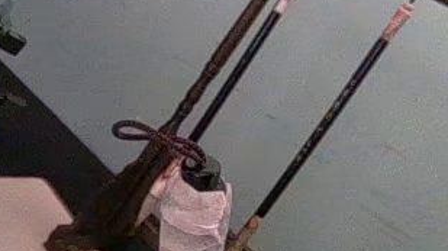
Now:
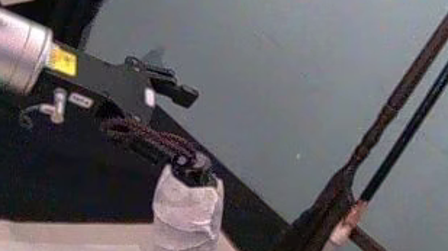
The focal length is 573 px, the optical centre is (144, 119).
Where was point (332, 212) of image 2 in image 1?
[155, 166]
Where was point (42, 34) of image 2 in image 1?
out of view
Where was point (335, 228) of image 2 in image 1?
[155, 181]
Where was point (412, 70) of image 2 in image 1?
[233, 28]
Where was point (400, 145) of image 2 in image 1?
[218, 100]
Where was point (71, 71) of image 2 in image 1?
out of view
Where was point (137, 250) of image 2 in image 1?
out of view
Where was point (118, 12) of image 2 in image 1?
out of view
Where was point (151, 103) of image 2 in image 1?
out of view
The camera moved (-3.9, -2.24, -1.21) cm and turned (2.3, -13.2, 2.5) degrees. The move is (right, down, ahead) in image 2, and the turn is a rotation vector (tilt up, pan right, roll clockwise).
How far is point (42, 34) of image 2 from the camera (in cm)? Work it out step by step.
In image 1: out of view, so can't triangulate
Depth by eye: about 42.8 cm
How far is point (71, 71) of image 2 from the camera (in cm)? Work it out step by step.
In image 1: out of view, so can't triangulate
Depth by eye: about 44.4 cm
